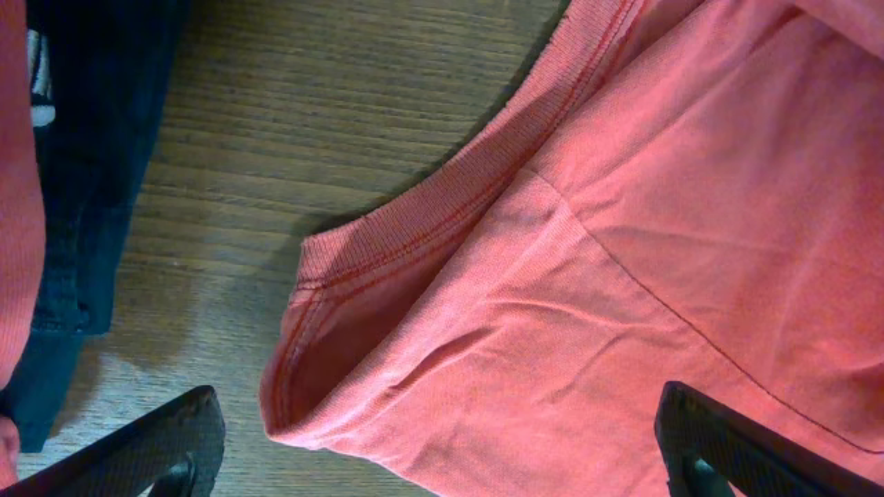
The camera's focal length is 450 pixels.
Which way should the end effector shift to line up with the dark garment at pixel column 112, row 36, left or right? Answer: left
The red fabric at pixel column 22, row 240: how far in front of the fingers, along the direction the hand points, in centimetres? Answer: 2.1 cm
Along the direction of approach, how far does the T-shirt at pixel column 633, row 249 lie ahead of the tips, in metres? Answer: 0.077 m
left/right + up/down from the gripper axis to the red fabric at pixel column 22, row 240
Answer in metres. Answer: 0.096 m to the left, 0.029 m up
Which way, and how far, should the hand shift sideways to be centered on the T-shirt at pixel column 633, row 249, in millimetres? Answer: 70 mm to the right
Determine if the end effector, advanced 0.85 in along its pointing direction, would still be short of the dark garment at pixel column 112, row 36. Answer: yes
